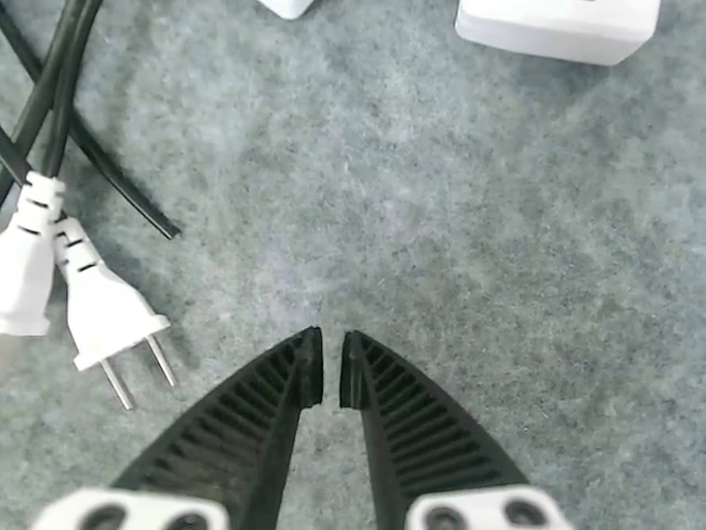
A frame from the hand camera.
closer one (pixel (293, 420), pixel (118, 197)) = pixel (293, 420)
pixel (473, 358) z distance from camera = 152 millimeters
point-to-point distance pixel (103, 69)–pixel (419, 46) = 89 millimeters
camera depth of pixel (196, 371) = 144 millimeters
